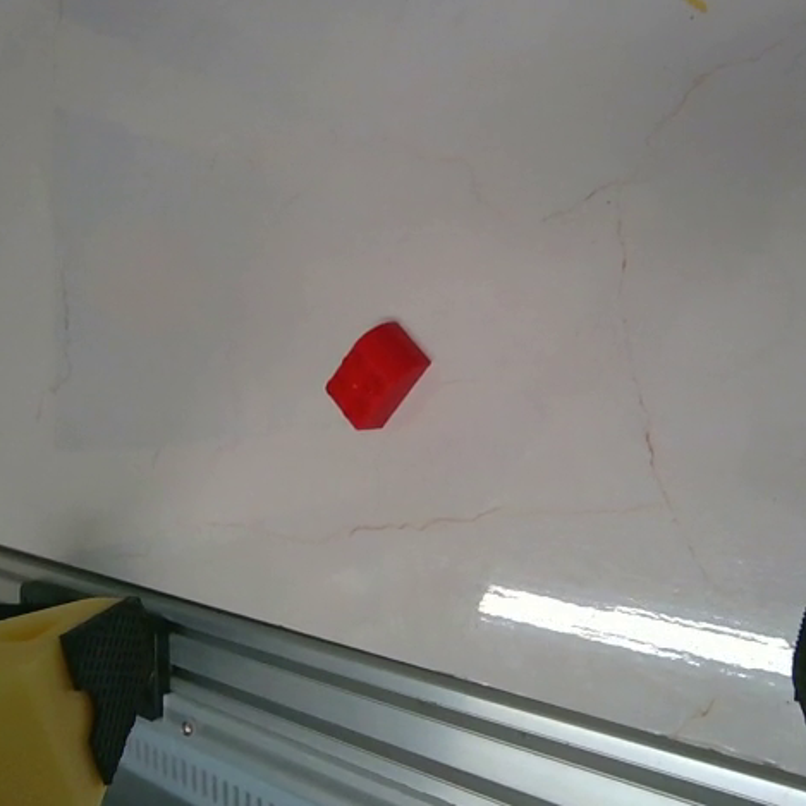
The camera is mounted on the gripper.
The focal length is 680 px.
(1) Are my finger tips less than 16 centimeters off from the aluminium rail near 432,705?
Solution: nope
